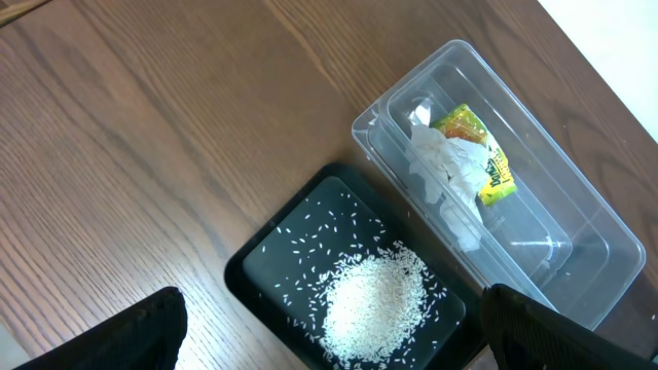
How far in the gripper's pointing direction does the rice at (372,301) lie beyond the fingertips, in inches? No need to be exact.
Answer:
9 in
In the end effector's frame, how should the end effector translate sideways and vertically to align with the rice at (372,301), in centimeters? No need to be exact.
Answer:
5 cm to the right, 23 cm down
